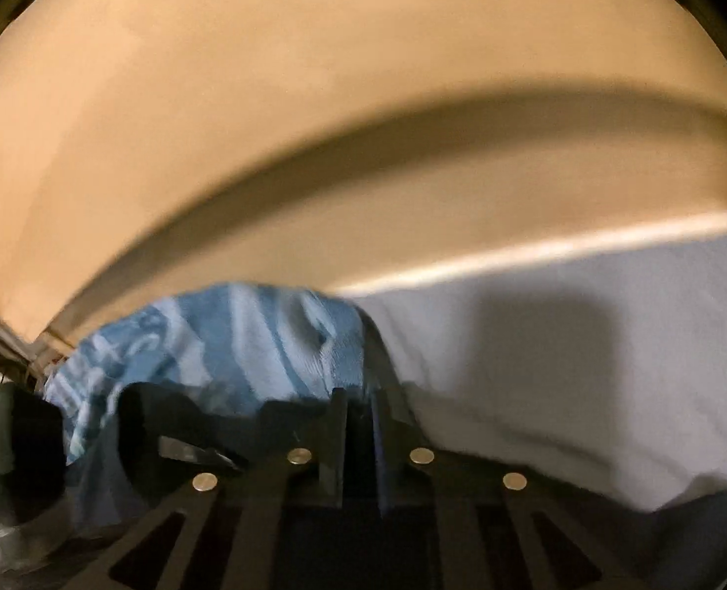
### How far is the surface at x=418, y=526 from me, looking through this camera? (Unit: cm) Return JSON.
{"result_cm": 5.9}

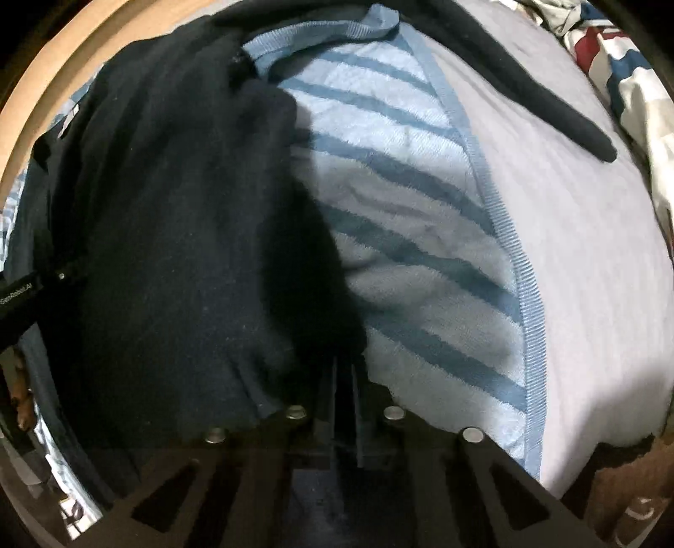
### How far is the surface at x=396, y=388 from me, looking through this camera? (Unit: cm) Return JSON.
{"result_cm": 10.2}

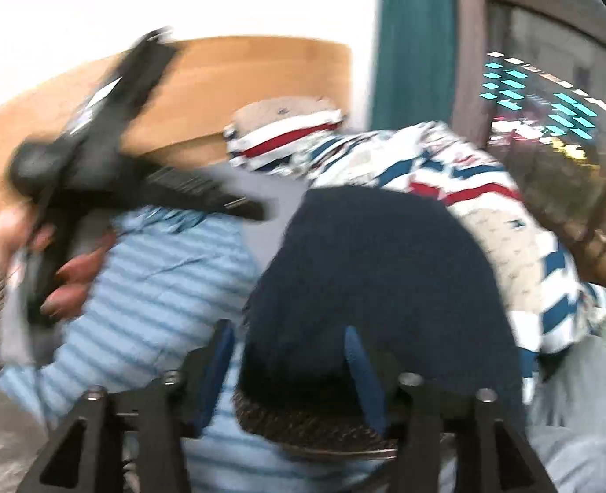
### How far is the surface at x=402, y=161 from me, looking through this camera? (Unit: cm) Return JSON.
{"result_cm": 57.3}

